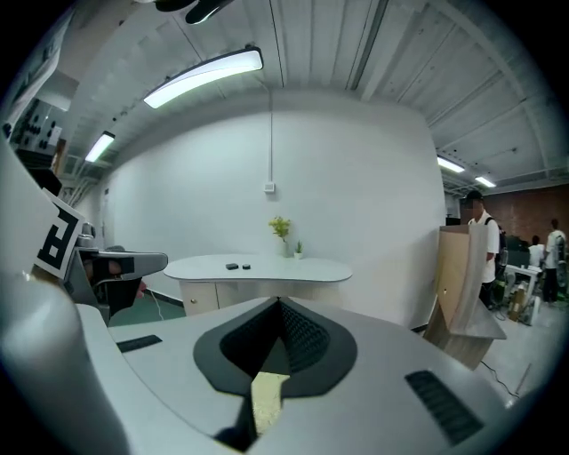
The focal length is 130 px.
> Measure how far the spot at pixel (300, 145) and the spot at pixel (323, 175) are from each other. Report lengths in millimetres.
345 mm
> How far away from the viewer does the spot at pixel (323, 175) sit? Report lengths in millimetres.
1062 mm
> which one closer to camera, the spot at pixel (208, 150) or the spot at pixel (389, 206)?
the spot at pixel (389, 206)
> distance from the spot at pixel (316, 115) to the spot at pixel (188, 134)? Report lengths in millimetres.
1470 mm
> Can you tell if the spot at pixel (188, 134) is closer to the camera than the spot at pixel (316, 115)? Reply YES or NO.
NO
> distance camera the spot at pixel (404, 261)
Report lengths in millimetres.
989 mm
> The spot at pixel (208, 150) is how far from the spot at pixel (389, 206)? Report lengths in millimetres.
1841 mm
> For this image, determine the depth of the spot at pixel (300, 145). Report lengths in millimetres.
1073 mm
